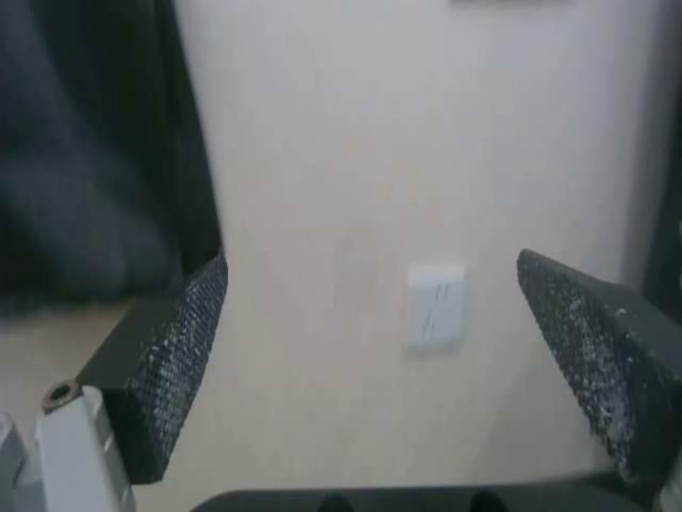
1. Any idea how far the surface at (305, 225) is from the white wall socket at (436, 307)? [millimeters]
215 millimeters
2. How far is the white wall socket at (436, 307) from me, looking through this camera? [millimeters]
508 millimeters
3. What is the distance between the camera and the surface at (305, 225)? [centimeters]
44.7 centimeters
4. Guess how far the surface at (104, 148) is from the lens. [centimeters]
36.8 centimeters
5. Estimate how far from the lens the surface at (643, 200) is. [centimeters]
51.6 centimeters
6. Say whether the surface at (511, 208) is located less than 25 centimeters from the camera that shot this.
no
